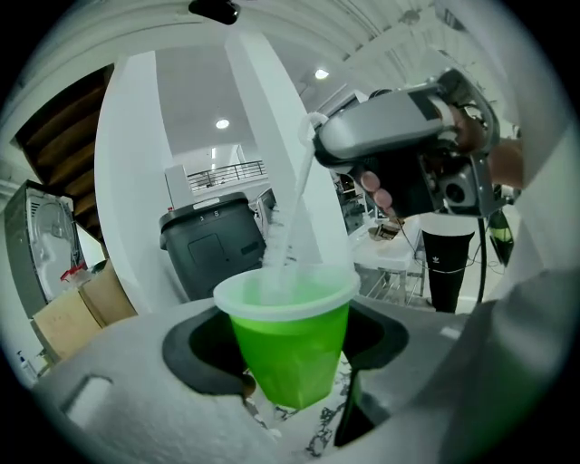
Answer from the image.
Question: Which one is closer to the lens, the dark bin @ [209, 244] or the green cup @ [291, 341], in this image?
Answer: Closer: the green cup

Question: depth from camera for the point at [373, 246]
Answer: 28.5 inches or so.

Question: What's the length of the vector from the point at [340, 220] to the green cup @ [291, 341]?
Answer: I'd say 26.1 inches.

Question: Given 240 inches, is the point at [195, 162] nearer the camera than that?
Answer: Yes

